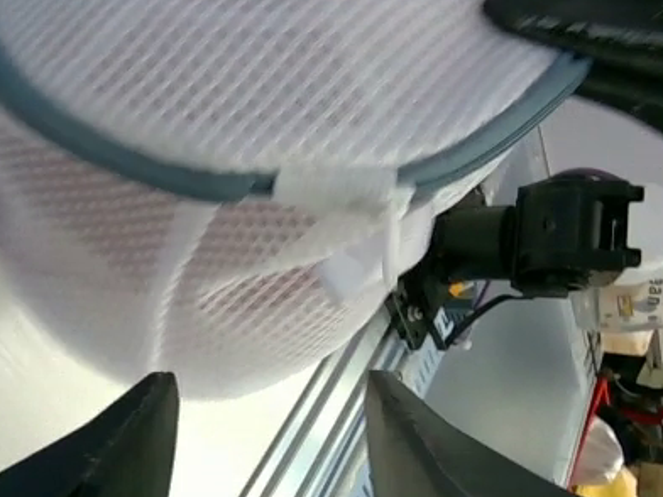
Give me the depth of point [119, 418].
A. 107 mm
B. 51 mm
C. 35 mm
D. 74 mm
A
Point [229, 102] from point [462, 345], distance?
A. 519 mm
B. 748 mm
A
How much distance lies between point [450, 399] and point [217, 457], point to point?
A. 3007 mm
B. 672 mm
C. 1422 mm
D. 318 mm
D
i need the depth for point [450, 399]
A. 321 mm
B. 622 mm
B
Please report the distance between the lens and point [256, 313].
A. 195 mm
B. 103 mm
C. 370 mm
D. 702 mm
A
